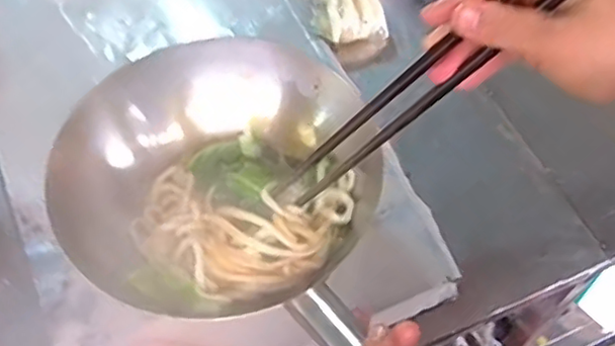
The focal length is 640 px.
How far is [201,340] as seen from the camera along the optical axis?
1.596 ft

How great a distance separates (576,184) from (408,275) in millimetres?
195

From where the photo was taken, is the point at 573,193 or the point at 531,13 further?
the point at 573,193

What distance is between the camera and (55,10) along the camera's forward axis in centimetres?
68.3

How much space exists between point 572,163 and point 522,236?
9.3 cm

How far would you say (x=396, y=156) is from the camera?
1.941ft

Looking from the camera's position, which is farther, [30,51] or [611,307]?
[611,307]

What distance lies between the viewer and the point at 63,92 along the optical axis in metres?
0.636

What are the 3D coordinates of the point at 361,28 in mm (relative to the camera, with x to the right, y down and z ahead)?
(57, -145, 662)

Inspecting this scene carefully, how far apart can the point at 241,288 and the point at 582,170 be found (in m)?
0.344

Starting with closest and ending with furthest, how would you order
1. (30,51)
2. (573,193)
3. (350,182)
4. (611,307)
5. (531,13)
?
(531,13) → (350,182) → (573,193) → (30,51) → (611,307)

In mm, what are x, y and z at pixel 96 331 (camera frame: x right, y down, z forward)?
(-160, 122, 489)

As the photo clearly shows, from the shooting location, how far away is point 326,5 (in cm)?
67.4

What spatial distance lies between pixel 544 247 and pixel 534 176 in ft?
0.238

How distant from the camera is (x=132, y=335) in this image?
1.599ft

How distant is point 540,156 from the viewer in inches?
23.59

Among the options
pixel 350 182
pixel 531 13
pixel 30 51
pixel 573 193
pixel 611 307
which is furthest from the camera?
pixel 611 307

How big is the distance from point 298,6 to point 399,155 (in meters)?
0.210

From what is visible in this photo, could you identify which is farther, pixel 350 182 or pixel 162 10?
pixel 162 10

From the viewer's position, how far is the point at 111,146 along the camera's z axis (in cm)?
48.4

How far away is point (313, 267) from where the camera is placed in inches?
18.04

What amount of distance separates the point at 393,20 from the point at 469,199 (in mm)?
233

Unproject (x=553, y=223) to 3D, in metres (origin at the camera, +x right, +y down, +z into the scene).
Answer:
(0.225, 0.046, 0.563)
